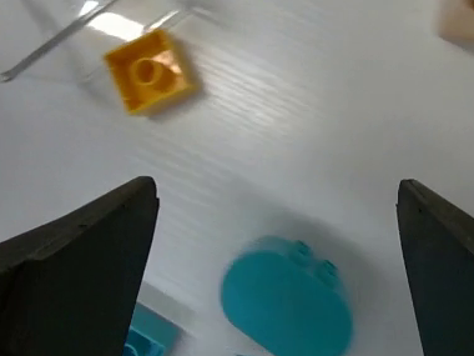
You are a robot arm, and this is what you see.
If this photo were flipped vertically, which side of the small teal brick near <151, 339> would the rounded teal lego near <285, 297> appear on, right or left?
(A) right
(B) left
Answer: A
If you tore the picture into two strips with a vertical tear separating the small teal brick near <151, 339> from the rounded teal lego near <285, 297>, which strip would the rounded teal lego near <285, 297> be on, the right or left strip?
(A) right
(B) left
Answer: A
